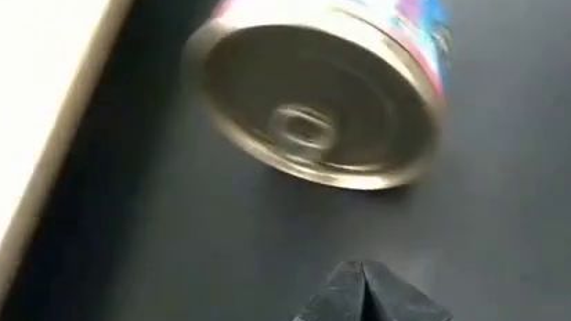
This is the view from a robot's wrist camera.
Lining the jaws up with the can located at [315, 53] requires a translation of 1 cm to the left and 5 cm up.
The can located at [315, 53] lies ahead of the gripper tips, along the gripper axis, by 4 cm.
